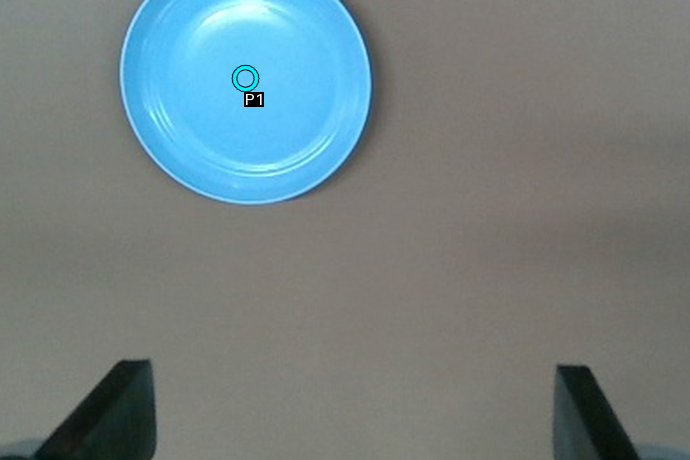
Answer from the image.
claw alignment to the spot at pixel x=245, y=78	left by 0.116m and up by 0.058m
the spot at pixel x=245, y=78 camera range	0.554m
